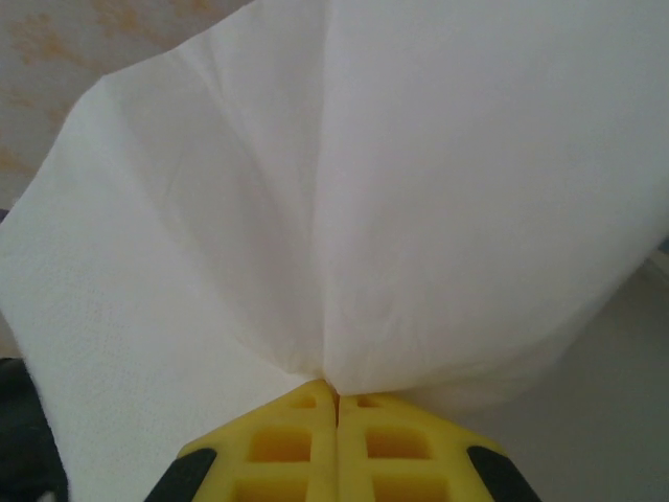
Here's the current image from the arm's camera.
[request] The spot at pixel (482, 301) and the spot at pixel (16, 440): which one is nearer to the camera?
[reply] spot at pixel (482, 301)
[request] Which is farther away in this picture, the spot at pixel (447, 452) or the spot at pixel (476, 295)?
[reply] spot at pixel (476, 295)
[request] Depth to the spot at pixel (299, 437), please. (Unit: inches) Digits only.
[reply] 2.8
